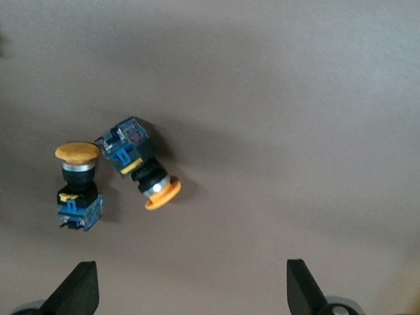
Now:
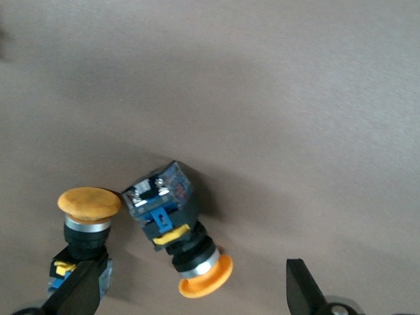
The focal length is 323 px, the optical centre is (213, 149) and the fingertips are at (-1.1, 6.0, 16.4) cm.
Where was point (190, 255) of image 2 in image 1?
[147, 180]
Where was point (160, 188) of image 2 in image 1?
[119, 135]
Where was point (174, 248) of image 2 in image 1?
[135, 175]
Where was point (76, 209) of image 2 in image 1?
[66, 155]
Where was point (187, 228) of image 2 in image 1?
[141, 161]
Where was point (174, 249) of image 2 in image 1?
[135, 176]
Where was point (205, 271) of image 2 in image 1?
[160, 189]
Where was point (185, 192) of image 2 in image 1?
[140, 137]
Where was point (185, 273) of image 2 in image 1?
[146, 192]
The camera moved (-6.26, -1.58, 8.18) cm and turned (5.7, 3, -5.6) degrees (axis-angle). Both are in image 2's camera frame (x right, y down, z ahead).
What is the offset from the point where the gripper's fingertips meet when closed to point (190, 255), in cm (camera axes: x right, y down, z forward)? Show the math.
Same point in image 1: (147, 180)
Lens distortion: small
With the camera's turn undone = (147, 180) rotated by (-5.7, -3, 5.6) degrees = (124, 206)
Disparity in x = 124 - 190 = -66 px
Pixels from centre = 124 - 213 = -89 px
Depth = (focal length * move right - pixels from centre * move ahead) / disparity = (323 * (-6.26) - (-89) * 8.18) / (-66) = (-2021.98 - (-728.02)) / (-66) = -1293.96 / (-66) = 19.6 cm
Right of the camera: about -1.5 cm
Down from the camera: about 6.5 cm
From the fingertips = (right, down, depth) - fingertips = (-1.5, 6.5, 19.6) - (-1.1, 6.0, 16.4) = (-0.4, 0.5, 3.2) cm
Would closing now pinch that exact spot? no
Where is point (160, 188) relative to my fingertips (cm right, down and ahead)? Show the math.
Same point in image 1: (119, 135)
Lens distortion: small
With the camera's turn undone = (119, 135) rotated by (-5.7, -3, 5.6) degrees = (101, 157)
Disparity in x = 101 - 160 = -59 px
Pixels from centre = 101 - 213 = -112 px
Depth = (focal length * move right - pixels from centre * move ahead) / disparity = (323 * (-6.26) - (-112) * 8.18) / (-59) = (-2021.98 - (-916.16)) / (-59) = -1105.82 / (-59) = 18.7 cm
Right of the camera = (x - centre x) * depth / focal length = (160 - 213) * 18.7 / 323 = -3.1 cm
Down from the camera = (y - centre y) * depth / focal length = (188 - 149) * 18.7 / 323 = 2.3 cm
From the fingertips = (right, down, depth) - fingertips = (-3.1, 2.3, 18.7) - (-1.1, 6.0, 16.4) = (-2.0, -3.7, 2.3) cm
Would closing now pinch that exact spot? no
